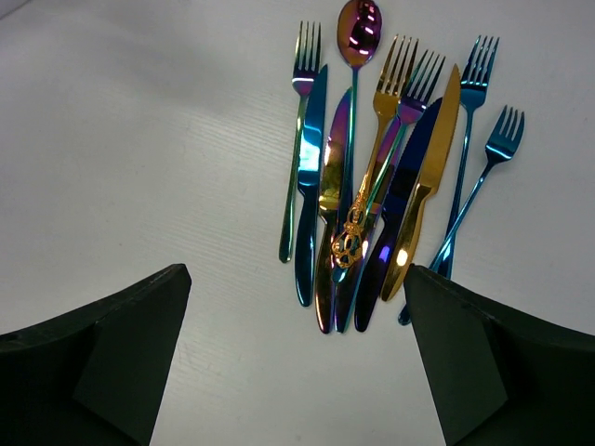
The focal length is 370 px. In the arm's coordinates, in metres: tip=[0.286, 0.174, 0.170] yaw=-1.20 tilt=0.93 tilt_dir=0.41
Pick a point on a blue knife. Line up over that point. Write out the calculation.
Blue knife: at (310, 149)
Going straight down, the gripper lands at: (308, 260)
Offset right in the picture ≈ 0.004 m
Offset up in the picture ≈ 0.097 m
Picture right, in the arm's axes = (cos(yaw), sin(yaw)) = (cos(-1.20), sin(-1.20)) = (0.362, -0.932)
Picture up, in the arm's axes = (-sin(yaw), cos(yaw)) = (0.932, 0.362)
Move = offset right · picture right + offset up · picture up = 0.004 · (0.362, -0.932) + 0.097 · (0.932, 0.362) = (0.092, 0.031) m
Goal = tip + move = (0.286, 0.174) + (0.092, 0.031) = (0.378, 0.205) m
Length of the move = √(0.092² + 0.031²) = 0.097 m
Lined up before the move (within 0.02 m)? 0.097 ≥ 0.02, so no
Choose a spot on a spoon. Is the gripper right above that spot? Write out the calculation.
Spoon: at (360, 18)
Going straight down, the gripper lands at: (308, 260)
Offset right in the picture ≈ 0.047 m
Offset up in the picture ≈ 0.204 m
Picture right, in the arm's axes = (cos(yaw), sin(yaw)) = (cos(-1.20), sin(-1.20)) = (0.362, -0.932)
Picture up, in the arm's axes = (-sin(yaw), cos(yaw)) = (0.932, 0.362)
Move = offset right · picture right + offset up · picture up = 0.047 · (0.362, -0.932) + 0.204 · (0.932, 0.362) = (0.207, 0.030) m
Goal = tip + move = (0.286, 0.174) + (0.207, 0.030) = (0.493, 0.204) m
Length of the move = √(0.207² + 0.030²) = 0.209 m
Lined up (within 0.02 m)? 0.209 ≥ 0.02, so no
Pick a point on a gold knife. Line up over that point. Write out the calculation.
Gold knife: at (437, 155)
Going straight down, the gripper lands at: (308, 260)
Offset right in the picture ≈ 0.112 m
Offset up in the picture ≈ 0.089 m
Picture right, in the arm's axes = (cos(yaw), sin(yaw)) = (cos(-1.20), sin(-1.20)) = (0.362, -0.932)
Picture up, in the arm's axes = (-sin(yaw), cos(yaw)) = (0.932, 0.362)
Move = offset right · picture right + offset up · picture up = 0.112 · (0.362, -0.932) + 0.089 · (0.932, 0.362) = (0.123, -0.072) m
Goal = tip + move = (0.286, 0.174) + (0.123, -0.072) = (0.409, 0.102) m
Length of the move = √(0.123² + (-0.072)²) = 0.143 m
Lined up before the move (within 0.02 m)? 0.143 ≥ 0.02, so no
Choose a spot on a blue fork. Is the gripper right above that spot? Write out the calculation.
Blue fork: at (478, 70)
Going straight down, the gripper lands at: (308, 260)
Offset right in the picture ≈ 0.151 m
Offset up in the picture ≈ 0.164 m
Picture right, in the arm's axes = (cos(yaw), sin(yaw)) = (cos(-1.20), sin(-1.20)) = (0.362, -0.932)
Picture up, in the arm's axes = (-sin(yaw), cos(yaw)) = (0.932, 0.362)
Move = offset right · picture right + offset up · picture up = 0.151 · (0.362, -0.932) + 0.164 · (0.932, 0.362) = (0.208, -0.081) m
Goal = tip + move = (0.286, 0.174) + (0.208, -0.081) = (0.494, 0.093) m
Length of the move = √(0.208² + (-0.081)²) = 0.223 m
Lined up (within 0.02 m)? 0.223 ≥ 0.02, so no
